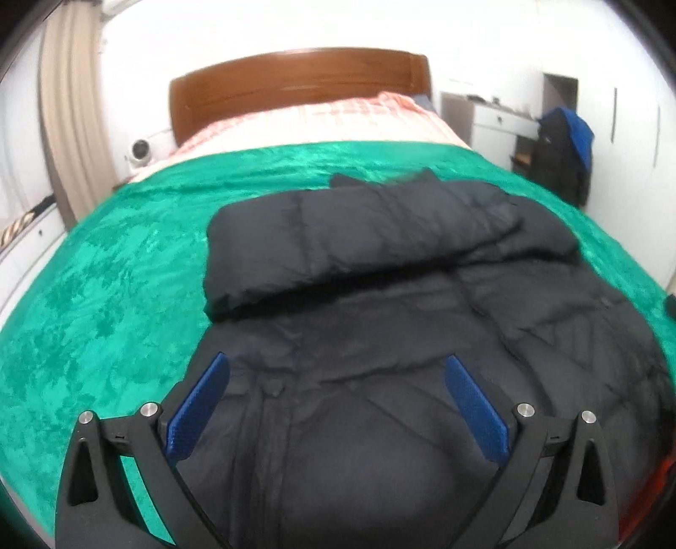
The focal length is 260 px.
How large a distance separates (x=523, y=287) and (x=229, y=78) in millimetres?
1947

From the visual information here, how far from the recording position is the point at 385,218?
0.260 meters

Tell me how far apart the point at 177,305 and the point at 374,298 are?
0.231 meters

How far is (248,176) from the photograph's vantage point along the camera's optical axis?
611 mm

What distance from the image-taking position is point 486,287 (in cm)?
23.1

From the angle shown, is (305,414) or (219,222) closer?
(305,414)

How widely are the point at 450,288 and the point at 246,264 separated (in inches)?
7.66

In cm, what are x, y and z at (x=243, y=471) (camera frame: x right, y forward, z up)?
(-5.8, 12.4, -12.0)

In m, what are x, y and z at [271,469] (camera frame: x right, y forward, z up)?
(-0.040, 0.129, -0.119)

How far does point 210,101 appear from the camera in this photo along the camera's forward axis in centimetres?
131.3

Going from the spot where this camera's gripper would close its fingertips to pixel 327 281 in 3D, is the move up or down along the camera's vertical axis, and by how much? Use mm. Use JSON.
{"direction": "up", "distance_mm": 35}

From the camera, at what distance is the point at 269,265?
21.3 centimetres

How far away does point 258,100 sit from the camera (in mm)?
1360

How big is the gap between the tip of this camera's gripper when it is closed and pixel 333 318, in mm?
93

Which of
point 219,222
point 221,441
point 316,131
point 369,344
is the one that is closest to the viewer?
point 221,441

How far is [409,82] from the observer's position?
4.547ft

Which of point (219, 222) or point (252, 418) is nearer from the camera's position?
point (252, 418)

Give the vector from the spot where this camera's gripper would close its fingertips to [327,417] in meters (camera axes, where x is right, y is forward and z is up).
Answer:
(-0.005, 0.019, -0.052)

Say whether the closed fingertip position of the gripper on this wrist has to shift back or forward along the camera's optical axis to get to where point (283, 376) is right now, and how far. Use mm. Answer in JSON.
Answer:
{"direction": "forward", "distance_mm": 49}

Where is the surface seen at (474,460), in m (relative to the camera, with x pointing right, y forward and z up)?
(0.082, 0.110, -0.106)

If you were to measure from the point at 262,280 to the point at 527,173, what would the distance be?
1.968 m

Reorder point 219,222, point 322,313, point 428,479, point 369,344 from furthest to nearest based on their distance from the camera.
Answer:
1. point 219,222
2. point 322,313
3. point 369,344
4. point 428,479

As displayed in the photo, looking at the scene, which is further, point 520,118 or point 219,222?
point 520,118

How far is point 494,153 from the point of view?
56.04 inches

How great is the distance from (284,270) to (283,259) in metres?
0.012

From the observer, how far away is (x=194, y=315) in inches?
10.25

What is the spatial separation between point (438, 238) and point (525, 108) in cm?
266.4
